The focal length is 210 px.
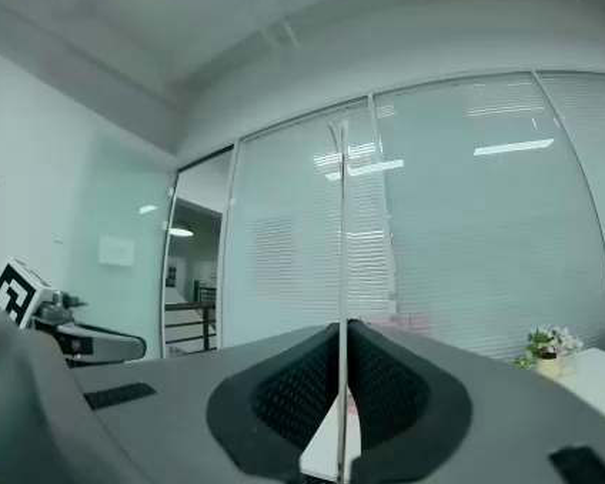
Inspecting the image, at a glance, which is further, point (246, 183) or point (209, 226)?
point (209, 226)

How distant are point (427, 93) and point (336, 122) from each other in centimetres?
61.3

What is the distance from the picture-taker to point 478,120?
0.79 m

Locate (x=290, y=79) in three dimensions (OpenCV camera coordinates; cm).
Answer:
(-15.6, -133.1, 150.7)

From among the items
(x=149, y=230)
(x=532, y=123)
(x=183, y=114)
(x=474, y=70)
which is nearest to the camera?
(x=532, y=123)

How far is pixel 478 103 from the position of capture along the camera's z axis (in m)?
0.79

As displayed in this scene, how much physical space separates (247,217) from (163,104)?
2.01m

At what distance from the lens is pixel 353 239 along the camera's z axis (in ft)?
3.53

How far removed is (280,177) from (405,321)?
1.10 m

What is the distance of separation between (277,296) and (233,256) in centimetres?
42.8

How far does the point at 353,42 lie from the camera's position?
4.190 ft

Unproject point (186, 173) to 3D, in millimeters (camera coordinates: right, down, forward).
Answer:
(-1195, -650, 2056)

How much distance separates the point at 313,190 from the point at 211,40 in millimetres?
1961

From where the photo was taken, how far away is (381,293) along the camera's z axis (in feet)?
3.17

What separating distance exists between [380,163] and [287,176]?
59.3 centimetres

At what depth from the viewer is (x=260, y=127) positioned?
1.52m

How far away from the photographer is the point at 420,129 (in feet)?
3.15

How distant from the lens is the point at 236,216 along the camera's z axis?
149.3 centimetres

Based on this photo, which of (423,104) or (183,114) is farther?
(183,114)

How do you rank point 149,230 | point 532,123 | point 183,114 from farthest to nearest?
1. point 183,114
2. point 149,230
3. point 532,123

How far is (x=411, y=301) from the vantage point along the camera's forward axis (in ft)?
2.91

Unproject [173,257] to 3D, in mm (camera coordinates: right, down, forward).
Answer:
(-1463, 204, 2382)

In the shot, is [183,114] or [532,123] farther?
[183,114]
